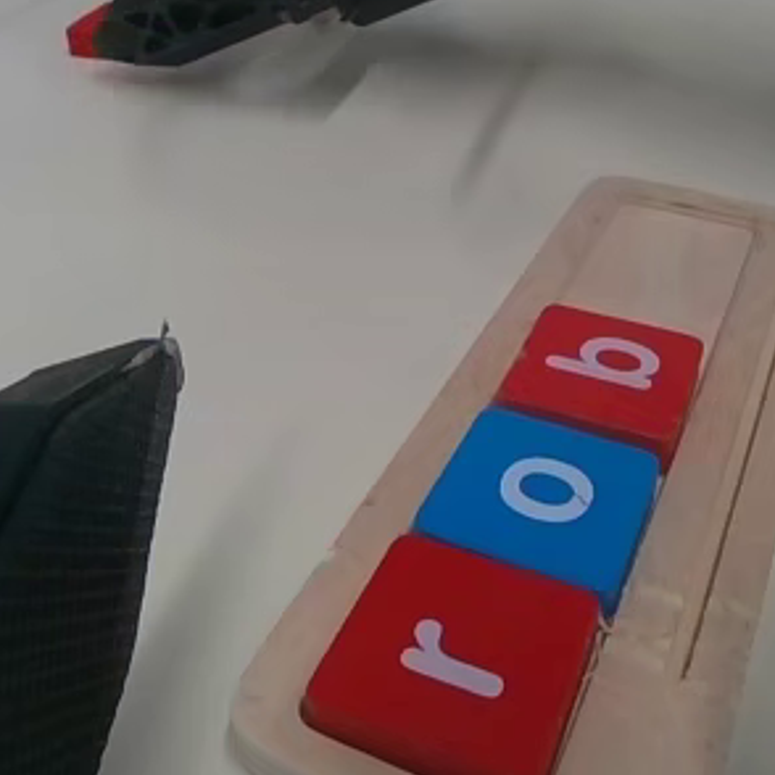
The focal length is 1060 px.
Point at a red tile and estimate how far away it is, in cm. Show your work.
Pixel: (446, 676)
Opposite edges: (341, 631), (572, 710)
Size in the image = sqrt((572 - 341)^2 + (710 - 631)^2) = 244 px
Real size: about 3.3 cm
Depth = focal length * real size / size in the image = 1060 * 3.3 / 244 = 14.3 cm
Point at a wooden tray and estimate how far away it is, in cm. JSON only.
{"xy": [723, 272], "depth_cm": 24.2}
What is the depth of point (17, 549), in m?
0.067
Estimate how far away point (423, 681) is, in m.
0.139
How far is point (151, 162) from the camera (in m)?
0.298
